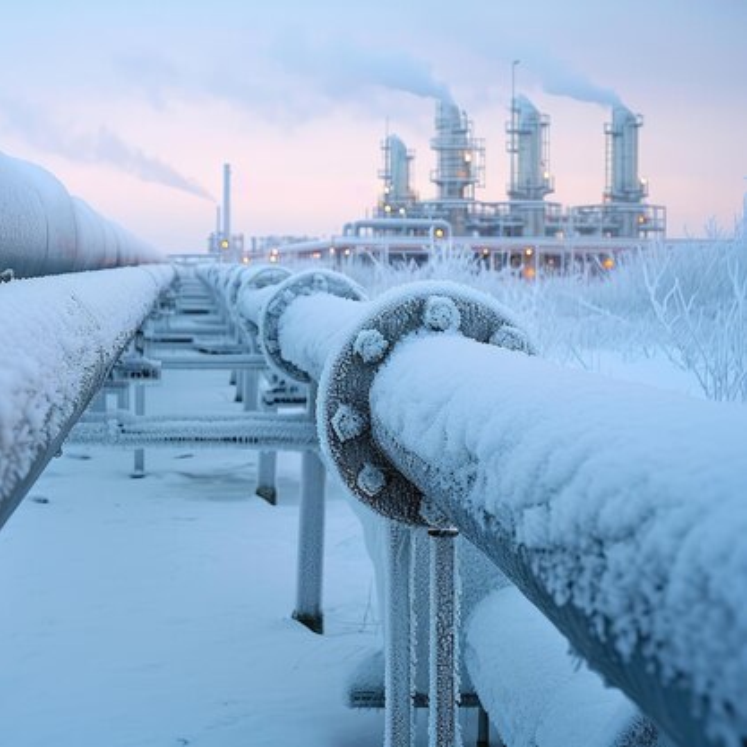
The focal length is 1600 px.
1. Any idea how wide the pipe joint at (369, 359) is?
0.48 meters
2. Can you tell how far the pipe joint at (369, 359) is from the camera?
3.53 meters
